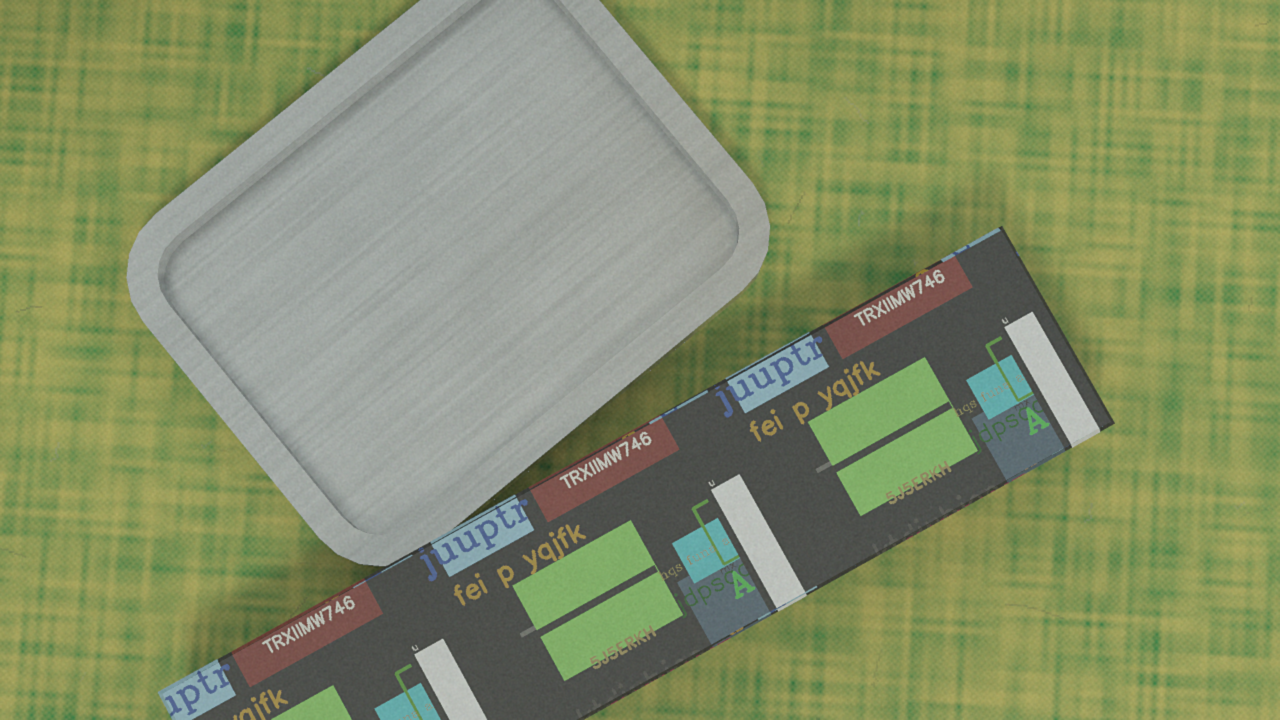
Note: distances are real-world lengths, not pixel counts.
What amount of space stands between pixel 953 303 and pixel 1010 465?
0.117 feet

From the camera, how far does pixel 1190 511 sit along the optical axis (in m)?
0.588

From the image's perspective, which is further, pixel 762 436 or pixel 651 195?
pixel 651 195

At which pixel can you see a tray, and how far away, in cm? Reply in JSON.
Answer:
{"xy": [447, 262], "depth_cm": 59.0}

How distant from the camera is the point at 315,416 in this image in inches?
23.11

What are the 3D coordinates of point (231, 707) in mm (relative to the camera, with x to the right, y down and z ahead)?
(-84, 71, 548)

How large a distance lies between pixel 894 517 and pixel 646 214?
91 mm

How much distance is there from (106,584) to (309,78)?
12.1cm

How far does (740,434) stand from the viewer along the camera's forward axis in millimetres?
554

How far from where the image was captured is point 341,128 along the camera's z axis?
0.593 meters

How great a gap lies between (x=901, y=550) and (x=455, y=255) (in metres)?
0.118

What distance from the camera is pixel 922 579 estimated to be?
58.7 cm

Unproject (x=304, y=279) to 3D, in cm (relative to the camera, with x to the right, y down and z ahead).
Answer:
(-7.4, -1.8, 59.0)

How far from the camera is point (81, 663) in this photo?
58.5 cm

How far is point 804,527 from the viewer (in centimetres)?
55.2

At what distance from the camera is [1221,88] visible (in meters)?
0.597

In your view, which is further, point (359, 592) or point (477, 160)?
point (477, 160)
